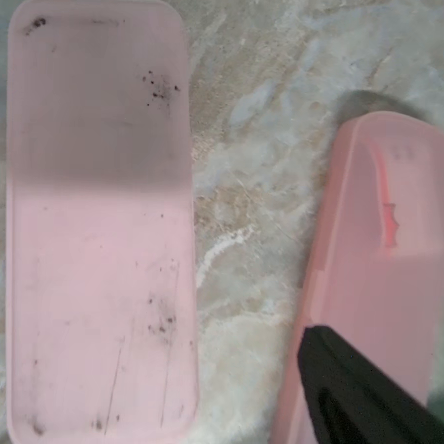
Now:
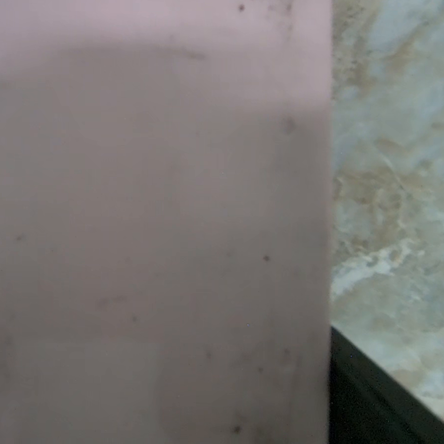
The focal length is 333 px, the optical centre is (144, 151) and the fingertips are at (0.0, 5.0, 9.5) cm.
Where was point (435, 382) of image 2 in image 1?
[269, 305]
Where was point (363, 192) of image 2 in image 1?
[228, 198]
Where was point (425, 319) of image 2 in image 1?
[262, 269]
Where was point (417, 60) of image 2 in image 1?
[253, 131]
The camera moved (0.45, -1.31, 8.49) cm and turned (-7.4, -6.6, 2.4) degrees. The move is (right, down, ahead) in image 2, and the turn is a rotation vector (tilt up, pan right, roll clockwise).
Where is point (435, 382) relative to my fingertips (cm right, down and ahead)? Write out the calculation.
Match in image 1: (269, 305)
Lens distortion: small
With the camera's turn undone = (269, 305) rotated by (7.4, 6.6, -2.4) degrees = (313, 256)
Parallax in y = 256 − 382 = -126 px
Pixels from centre = 256 − 151 = 105 px
Depth = (focal length × move down − pixels from centre × move ahead) ÷ parallax = (333 × (-1.31) − 105 × 8.49) ÷ (-126) = (-436.23 − 891.45) ÷ (-126) = -1327.68 ÷ (-126) = 10.5 cm
Right of the camera ≈ 9.2 cm
Down from the camera ≈ 6.8 cm
Offset = (right, down, depth) − fingertips = (9.2, 6.8, 10.5) − (0.0, 5.0, 9.5) = (9.2, 1.8, 1.0) cm
Between the fingers? no
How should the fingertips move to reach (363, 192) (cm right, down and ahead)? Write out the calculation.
Match in image 1: (228, 198)
Lens distortion: small
With the camera's turn undone = (228, 198) rotated by (7.4, 6.6, -2.4) degrees = (270, 151)
Parallax in x = 270 − 363 = -93 px
Pixels from centre = 270 − 144 = 126 px
Depth = (focal length × move right − pixels from centre × move ahead) ÷ parallax = (333 × 0.45 − 126 × 8.49) ÷ (-93) = (149.85 − 1069.74) ÷ (-93) = -919.89 ÷ (-93) = 9.9 cm
Right of the camera = (x − centre x) × depth ÷ focal length = (363 − 144) × 9.9 ÷ 333 = 6.5 cm
Down from the camera = (y − centre y) × depth ÷ focal length = (192 − 151) × 9.9 ÷ 333 = 1.2 cm
Offset = (right, down, depth) − fingertips = (6.5, 1.2, 9.9) − (0.0, 5.0, 9.5) = (6.5, -3.8, 0.4) cm
Between the fingers? no
